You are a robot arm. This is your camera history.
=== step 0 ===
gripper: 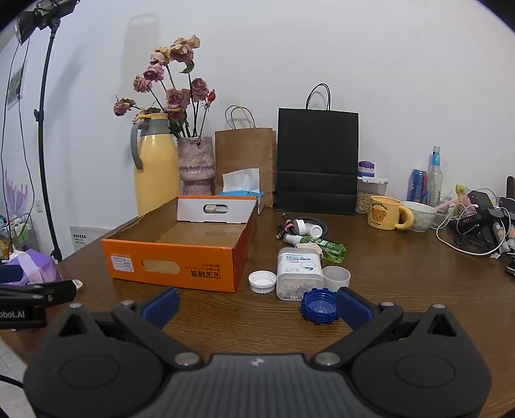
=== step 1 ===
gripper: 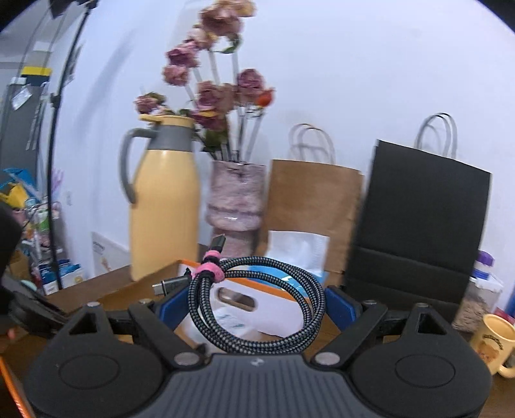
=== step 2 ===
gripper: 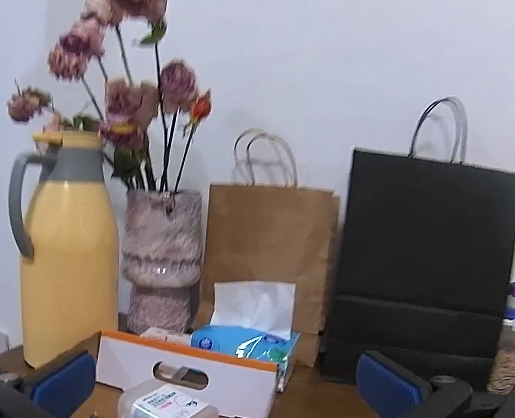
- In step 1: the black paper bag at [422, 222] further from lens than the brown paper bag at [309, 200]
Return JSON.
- {"estimate": false}
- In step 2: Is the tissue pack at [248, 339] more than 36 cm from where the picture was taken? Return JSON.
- {"estimate": true}
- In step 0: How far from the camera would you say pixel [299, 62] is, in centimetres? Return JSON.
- {"estimate_cm": 69.2}
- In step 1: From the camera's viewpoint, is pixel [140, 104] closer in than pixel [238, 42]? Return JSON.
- {"estimate": false}
